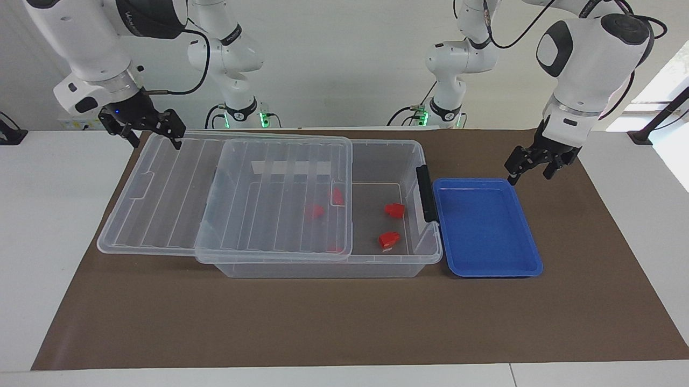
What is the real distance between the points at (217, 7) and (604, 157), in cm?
140.2
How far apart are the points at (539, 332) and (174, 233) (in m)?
0.93
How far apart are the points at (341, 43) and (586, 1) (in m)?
1.14
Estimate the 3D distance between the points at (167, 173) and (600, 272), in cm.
123.4
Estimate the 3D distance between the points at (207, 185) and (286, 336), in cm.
43.3
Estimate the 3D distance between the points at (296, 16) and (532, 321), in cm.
149.0
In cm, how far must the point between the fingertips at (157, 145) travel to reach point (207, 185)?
16.5
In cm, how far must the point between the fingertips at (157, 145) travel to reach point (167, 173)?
16.9
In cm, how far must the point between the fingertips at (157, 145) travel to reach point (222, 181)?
18.7
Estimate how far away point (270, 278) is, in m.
0.91
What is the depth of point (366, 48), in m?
1.65
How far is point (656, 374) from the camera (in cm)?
78.9
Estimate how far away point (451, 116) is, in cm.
131.5
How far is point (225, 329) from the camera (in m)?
0.83
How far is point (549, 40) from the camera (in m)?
0.59
